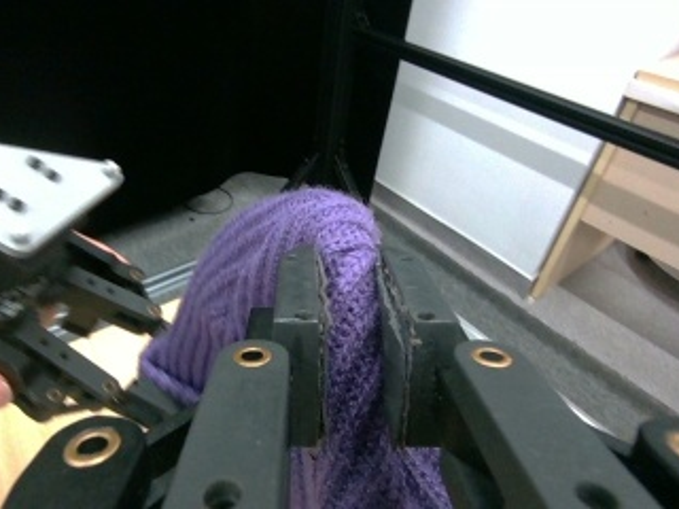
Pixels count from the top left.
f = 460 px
Find the distance between the knit crown seen at (346, 287) and the camera.
The depth is 0.10 m.

please estimate depth for the spot at (514, 393)
Around 0.06 m.

Which of the spot at (491, 128) and the spot at (98, 384) is the camera farther from?
It would be the spot at (491, 128).

Where along the depth axis is the spot at (189, 179), counting from the camera?
1.59 m from the camera.

Of the two, the spot at (436, 179) and the spot at (516, 71), which one is farther back?
The spot at (436, 179) is deeper.

